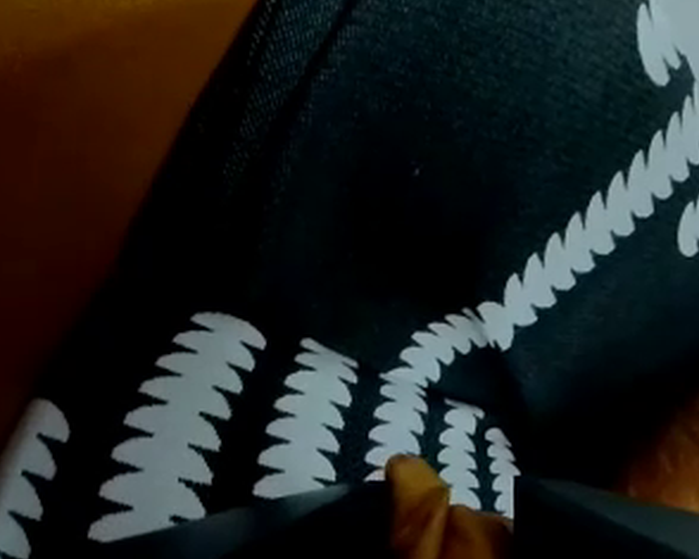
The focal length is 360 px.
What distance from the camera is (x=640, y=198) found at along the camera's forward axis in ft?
0.57

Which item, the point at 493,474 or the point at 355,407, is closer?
the point at 355,407

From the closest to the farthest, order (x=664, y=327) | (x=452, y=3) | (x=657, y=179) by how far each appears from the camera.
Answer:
(x=452, y=3) < (x=657, y=179) < (x=664, y=327)

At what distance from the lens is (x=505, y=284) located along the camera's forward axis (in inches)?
8.21

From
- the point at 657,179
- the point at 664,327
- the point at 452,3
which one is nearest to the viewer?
the point at 452,3

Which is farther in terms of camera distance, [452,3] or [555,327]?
[555,327]

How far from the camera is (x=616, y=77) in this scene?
14.1 cm

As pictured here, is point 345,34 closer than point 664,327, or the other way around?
point 345,34

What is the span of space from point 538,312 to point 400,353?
10.7cm

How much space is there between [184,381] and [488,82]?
208 mm

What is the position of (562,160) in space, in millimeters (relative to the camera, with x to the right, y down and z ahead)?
(111, -67, 166)

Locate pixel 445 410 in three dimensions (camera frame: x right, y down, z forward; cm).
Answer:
(7.5, 10.8, 27.6)

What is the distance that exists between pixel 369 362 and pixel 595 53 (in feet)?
0.80

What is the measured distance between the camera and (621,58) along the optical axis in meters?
0.14

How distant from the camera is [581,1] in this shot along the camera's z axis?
126mm

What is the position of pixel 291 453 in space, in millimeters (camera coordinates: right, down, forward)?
(-35, 93, 189)

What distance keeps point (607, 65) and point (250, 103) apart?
174 millimetres

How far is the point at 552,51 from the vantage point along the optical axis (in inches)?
5.47

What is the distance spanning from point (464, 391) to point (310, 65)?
263 mm

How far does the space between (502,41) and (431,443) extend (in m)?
0.26

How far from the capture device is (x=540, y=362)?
0.24 m

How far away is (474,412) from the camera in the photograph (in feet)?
0.95

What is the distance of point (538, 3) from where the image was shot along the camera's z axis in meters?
0.13
